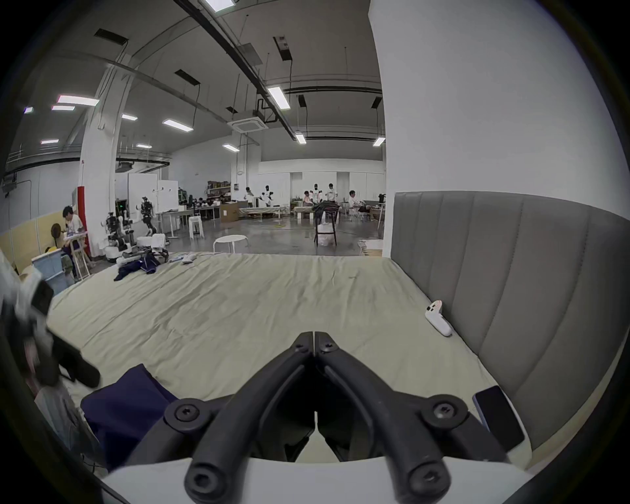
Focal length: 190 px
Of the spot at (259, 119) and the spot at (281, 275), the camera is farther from the spot at (259, 119).
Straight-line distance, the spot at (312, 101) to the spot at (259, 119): 3594 mm.
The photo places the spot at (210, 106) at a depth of 5733 mm.
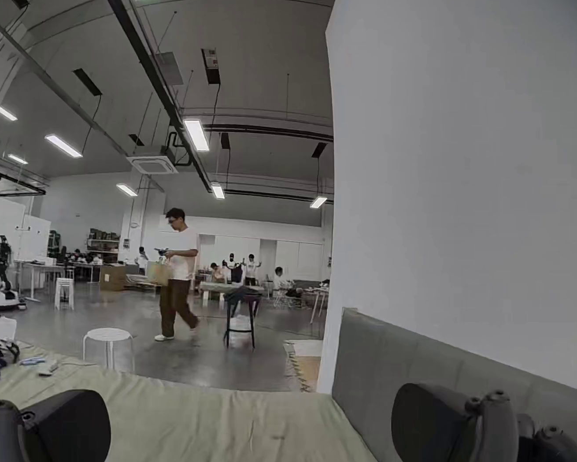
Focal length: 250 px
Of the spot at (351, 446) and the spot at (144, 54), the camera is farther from the spot at (144, 54).
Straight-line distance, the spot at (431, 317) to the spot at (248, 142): 8711 mm.
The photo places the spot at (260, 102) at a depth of 6261 mm.
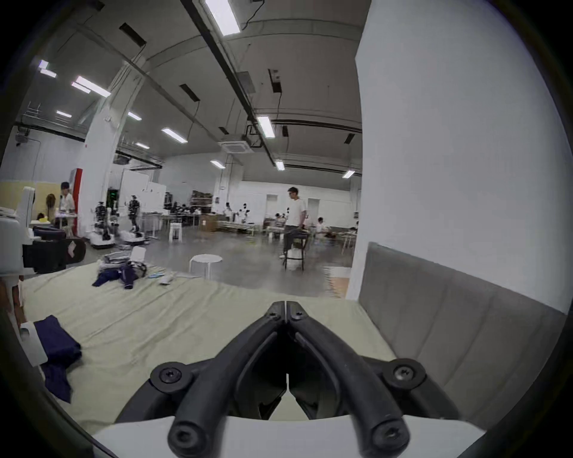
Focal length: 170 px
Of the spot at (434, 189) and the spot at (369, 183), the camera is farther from the spot at (369, 183).
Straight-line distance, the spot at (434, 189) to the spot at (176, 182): 10992 mm.
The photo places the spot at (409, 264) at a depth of 530 mm.
